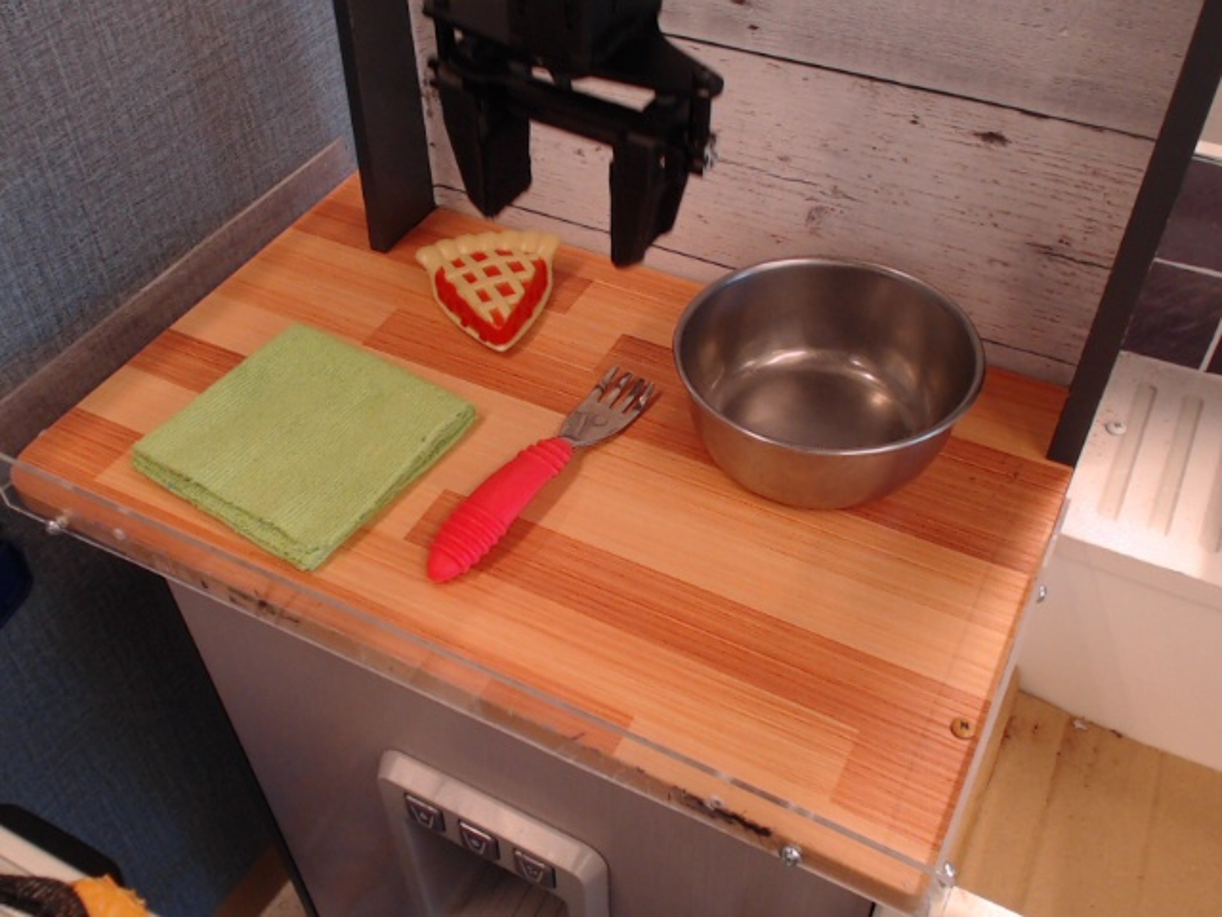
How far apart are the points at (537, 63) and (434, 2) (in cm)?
5.1
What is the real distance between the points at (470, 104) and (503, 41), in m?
0.024
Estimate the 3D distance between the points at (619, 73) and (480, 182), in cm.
7.2
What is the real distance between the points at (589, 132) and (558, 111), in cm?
1.2
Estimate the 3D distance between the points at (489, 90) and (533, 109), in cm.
1.7
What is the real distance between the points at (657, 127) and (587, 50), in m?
0.030
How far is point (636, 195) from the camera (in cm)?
35.5
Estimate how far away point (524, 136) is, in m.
0.401
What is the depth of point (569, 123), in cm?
36.3
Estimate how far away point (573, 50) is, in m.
0.336
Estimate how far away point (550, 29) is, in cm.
33.6
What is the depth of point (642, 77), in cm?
33.6
